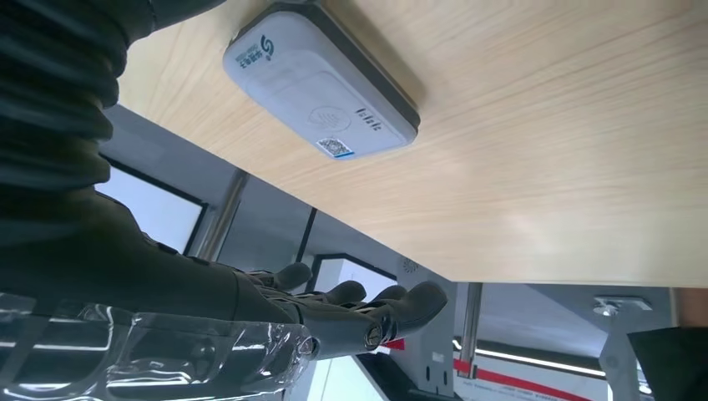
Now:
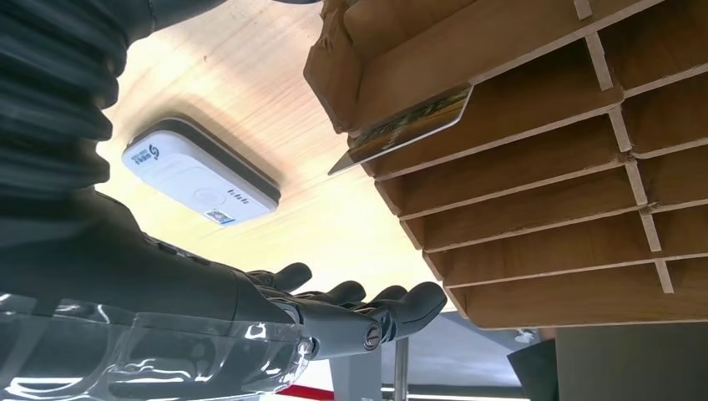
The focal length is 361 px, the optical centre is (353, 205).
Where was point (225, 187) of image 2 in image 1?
[355, 105]
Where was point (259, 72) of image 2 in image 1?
out of view
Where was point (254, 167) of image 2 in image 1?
[391, 79]
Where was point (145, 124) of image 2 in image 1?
[254, 10]
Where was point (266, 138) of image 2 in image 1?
[423, 30]
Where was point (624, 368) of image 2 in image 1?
out of view
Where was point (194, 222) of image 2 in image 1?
[296, 155]
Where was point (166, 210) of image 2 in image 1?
[266, 139]
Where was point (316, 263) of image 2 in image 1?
[430, 215]
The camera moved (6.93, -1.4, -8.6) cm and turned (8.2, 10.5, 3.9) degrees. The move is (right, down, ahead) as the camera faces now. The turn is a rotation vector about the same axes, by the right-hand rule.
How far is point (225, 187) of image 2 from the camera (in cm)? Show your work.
Match in image 1: (355, 105)
Lens distortion: small
Corrected for the turn = (355, 105) rotated by (-8.2, -10.5, -3.9) degrees = (284, 160)
Parallax in x = 284 - 225 = 59 px
Pixels from centre = 284 - 353 = -69 px
Depth = (focal length * move right - pixels from centre * move ahead) / parallax = (361 * 6.93 - (-69) * (-8.6)) / 59 = (2501.73 - 593.4) / 59 = 1908.33 / 59 = 32.3 cm
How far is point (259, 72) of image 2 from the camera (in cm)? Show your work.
Match in image 1: out of view, so can't triangulate
Depth ~ 25.1 cm
